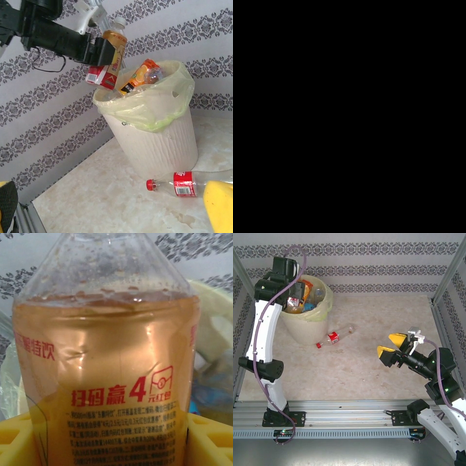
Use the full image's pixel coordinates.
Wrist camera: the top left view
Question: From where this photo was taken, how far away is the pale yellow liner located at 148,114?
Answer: Estimated at 45.2 cm.

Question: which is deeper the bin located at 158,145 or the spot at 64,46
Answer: Probably the bin located at 158,145.

